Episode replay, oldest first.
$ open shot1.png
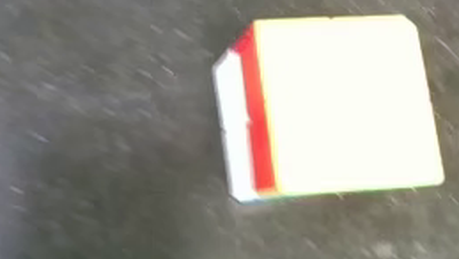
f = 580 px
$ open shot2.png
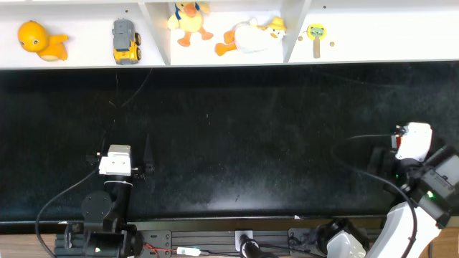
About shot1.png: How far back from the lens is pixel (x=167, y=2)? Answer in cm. 22.2
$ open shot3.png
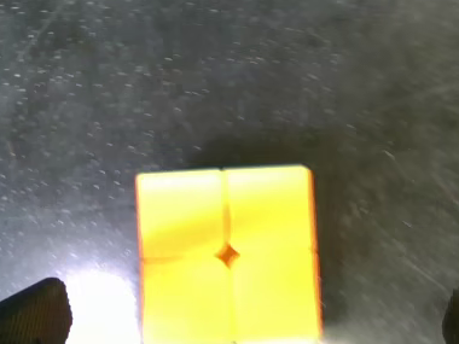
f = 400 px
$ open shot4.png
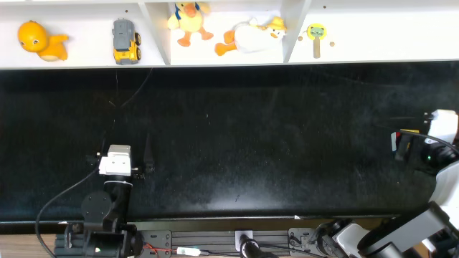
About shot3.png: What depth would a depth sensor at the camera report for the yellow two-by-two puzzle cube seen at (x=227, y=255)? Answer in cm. 11.4
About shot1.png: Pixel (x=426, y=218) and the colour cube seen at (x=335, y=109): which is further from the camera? pixel (x=426, y=218)
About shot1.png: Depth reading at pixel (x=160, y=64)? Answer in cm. 21.7
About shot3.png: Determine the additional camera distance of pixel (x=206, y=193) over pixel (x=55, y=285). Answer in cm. 2.0
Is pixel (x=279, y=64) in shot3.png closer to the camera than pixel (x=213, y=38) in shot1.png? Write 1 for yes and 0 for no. 1
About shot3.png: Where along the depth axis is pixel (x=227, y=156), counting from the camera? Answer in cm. 16.7
